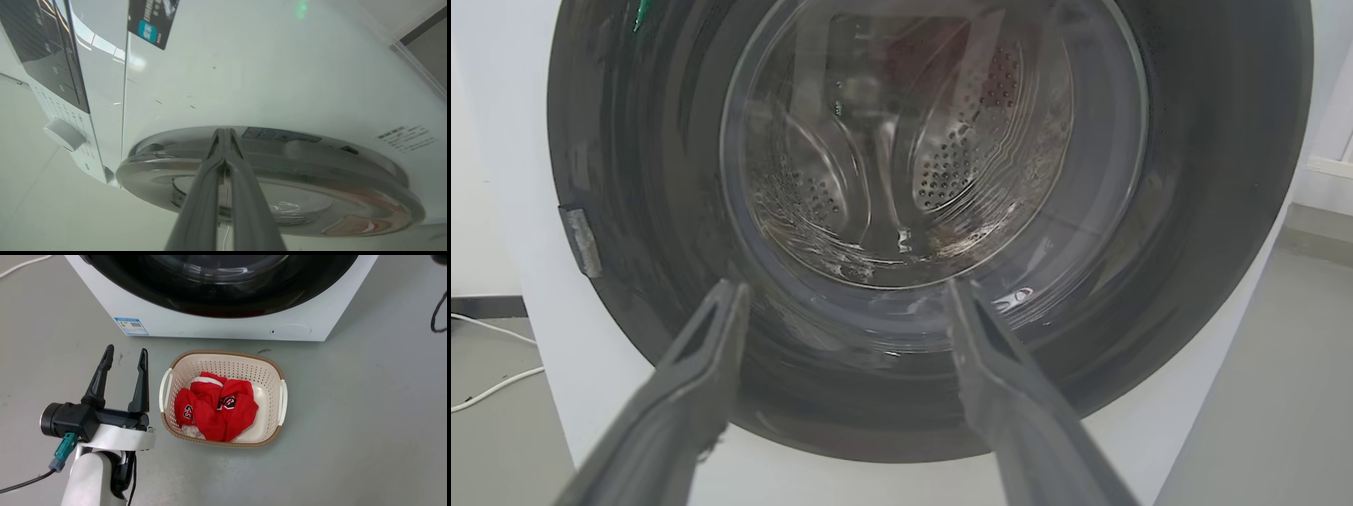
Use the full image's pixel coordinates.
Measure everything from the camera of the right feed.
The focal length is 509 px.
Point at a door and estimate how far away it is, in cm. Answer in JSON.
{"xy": [847, 290], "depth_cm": 44.1}
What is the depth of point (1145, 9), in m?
0.30
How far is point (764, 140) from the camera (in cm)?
36.2
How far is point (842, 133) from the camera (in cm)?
38.7
